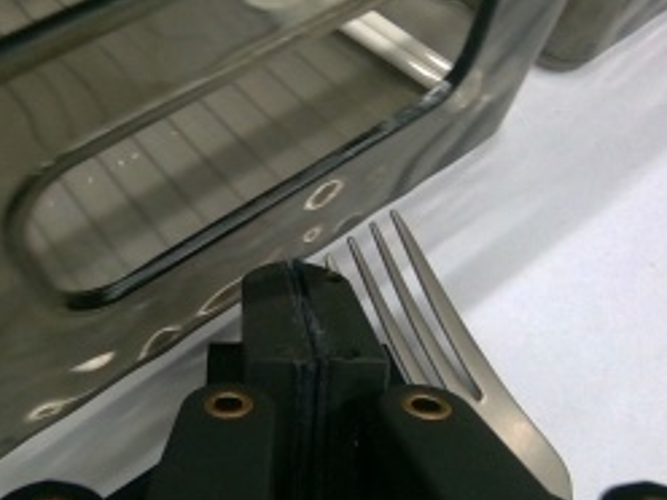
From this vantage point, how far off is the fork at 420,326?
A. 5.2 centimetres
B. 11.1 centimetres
B.
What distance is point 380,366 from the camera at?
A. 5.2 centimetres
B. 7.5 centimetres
B.
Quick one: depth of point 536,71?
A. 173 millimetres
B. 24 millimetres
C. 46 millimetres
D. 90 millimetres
A.
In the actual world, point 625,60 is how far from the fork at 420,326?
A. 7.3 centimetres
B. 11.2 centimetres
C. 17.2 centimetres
B.
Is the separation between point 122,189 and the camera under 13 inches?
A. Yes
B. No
A.
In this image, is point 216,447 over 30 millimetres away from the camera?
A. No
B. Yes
B.
